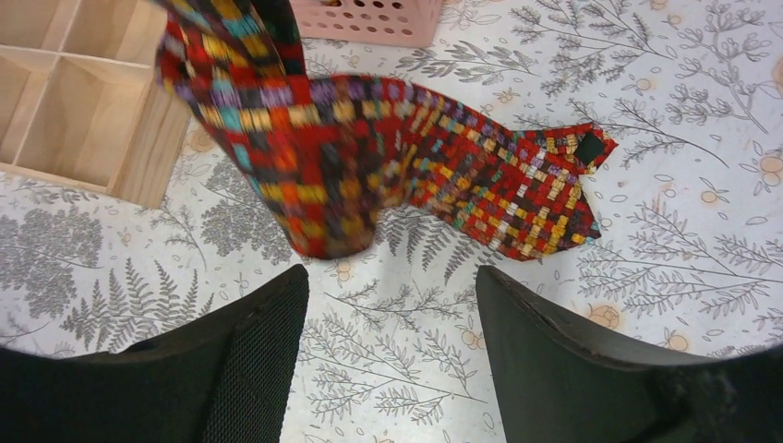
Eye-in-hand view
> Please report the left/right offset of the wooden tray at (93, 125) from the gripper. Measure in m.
0.297 m to the left.
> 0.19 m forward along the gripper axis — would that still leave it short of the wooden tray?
Yes.
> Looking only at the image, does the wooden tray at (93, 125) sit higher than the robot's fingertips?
Yes.
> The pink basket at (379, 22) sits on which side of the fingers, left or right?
Left.
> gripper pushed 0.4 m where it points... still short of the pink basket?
No.
